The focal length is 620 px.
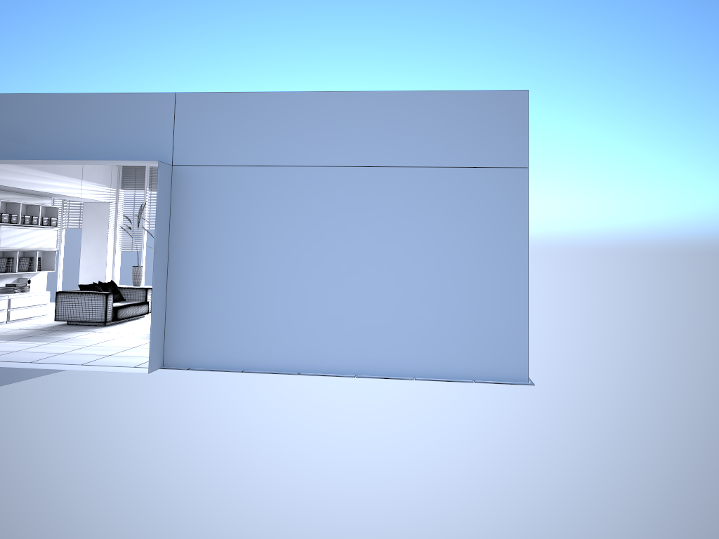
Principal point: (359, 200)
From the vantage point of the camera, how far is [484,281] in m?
6.46

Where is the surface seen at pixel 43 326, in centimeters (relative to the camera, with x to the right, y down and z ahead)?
(-501, 200, 980)

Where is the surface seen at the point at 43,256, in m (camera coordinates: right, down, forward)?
(-6.07, 1.07, 11.90)

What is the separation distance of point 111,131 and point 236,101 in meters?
1.49

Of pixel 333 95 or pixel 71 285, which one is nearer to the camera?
pixel 333 95

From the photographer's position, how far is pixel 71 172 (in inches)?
464

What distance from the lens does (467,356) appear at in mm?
6419

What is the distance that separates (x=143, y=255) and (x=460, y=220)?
29.3ft

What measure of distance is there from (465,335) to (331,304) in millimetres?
1451

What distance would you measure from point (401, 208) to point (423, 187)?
324 millimetres

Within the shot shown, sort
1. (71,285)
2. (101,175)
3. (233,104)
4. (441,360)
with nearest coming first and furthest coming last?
(441,360) < (233,104) < (101,175) < (71,285)

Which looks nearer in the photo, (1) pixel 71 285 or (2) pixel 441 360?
(2) pixel 441 360

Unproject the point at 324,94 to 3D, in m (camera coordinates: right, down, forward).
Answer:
(-0.38, -1.17, 6.82)

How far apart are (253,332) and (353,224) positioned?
1.59 m

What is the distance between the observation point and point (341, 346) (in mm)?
6568

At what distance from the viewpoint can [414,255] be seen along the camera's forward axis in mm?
6566

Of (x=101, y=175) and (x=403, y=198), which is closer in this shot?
(x=403, y=198)

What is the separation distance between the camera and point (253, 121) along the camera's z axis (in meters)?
6.88

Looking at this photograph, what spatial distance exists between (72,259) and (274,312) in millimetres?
15822

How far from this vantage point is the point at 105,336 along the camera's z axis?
8.91m

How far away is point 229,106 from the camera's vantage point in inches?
273

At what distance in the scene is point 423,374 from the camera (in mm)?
6451

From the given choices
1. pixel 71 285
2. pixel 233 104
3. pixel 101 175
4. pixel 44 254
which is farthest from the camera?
pixel 71 285
